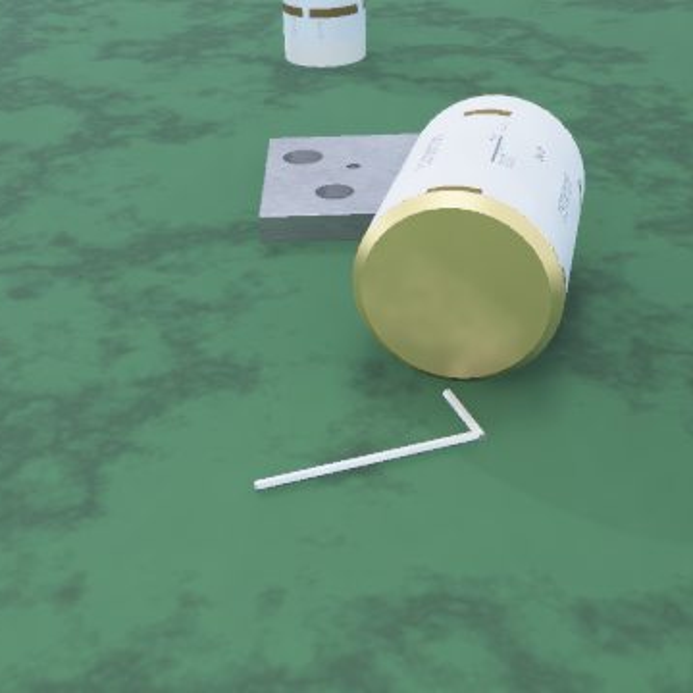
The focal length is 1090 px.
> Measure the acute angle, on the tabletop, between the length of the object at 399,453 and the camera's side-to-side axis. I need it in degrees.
19 degrees.
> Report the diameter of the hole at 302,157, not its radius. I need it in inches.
0.8 inches.
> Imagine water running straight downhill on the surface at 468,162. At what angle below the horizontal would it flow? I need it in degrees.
1 degree.
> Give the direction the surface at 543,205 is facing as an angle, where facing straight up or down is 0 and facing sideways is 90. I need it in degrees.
46 degrees.
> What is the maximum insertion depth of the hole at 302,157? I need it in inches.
0.2 inches.
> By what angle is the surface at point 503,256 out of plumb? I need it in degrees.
0 degrees.
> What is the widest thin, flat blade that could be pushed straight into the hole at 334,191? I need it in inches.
0.7 inches.
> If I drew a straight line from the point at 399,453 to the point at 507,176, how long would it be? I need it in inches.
4.0 inches.
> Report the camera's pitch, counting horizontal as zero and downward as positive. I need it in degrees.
31 degrees.
